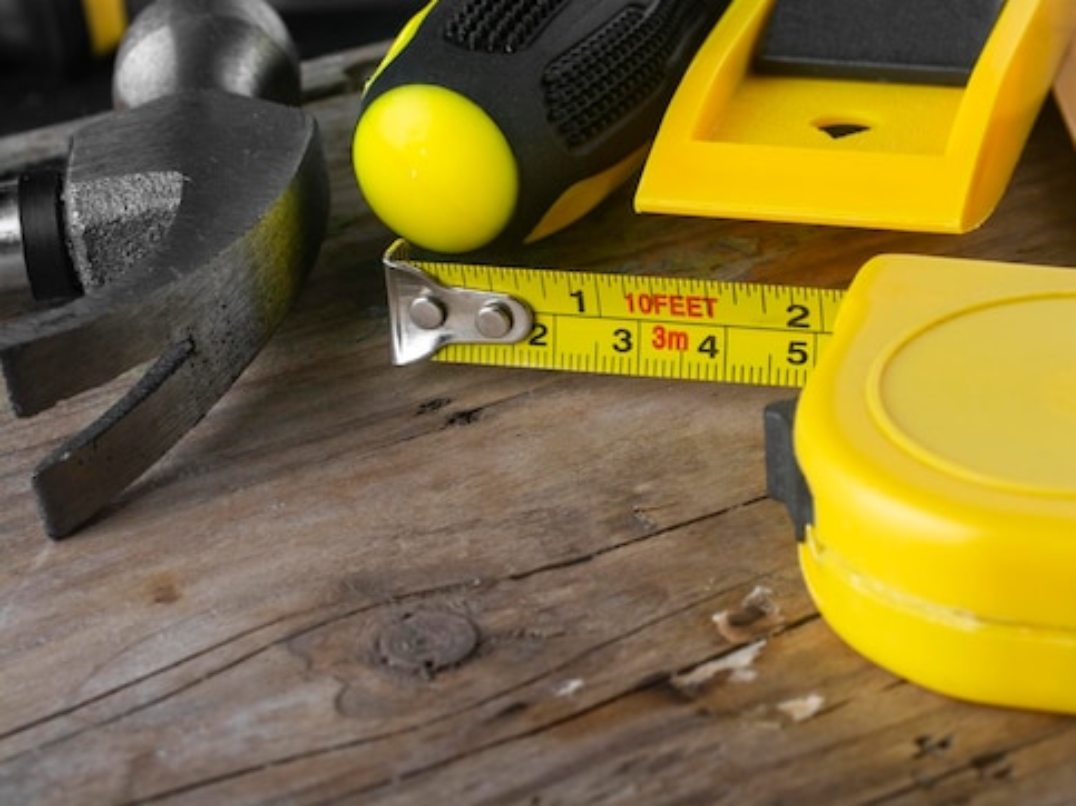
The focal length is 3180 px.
The width of the yellow knob on screwdriver near <435, 168> is 0.02 m.
The distance from the camera to the yellow tape measure near <607, 321> is 0.39 m.
A gripper closing on the yellow tape measure near <607, 321> needs an opening of about 0.01 m.
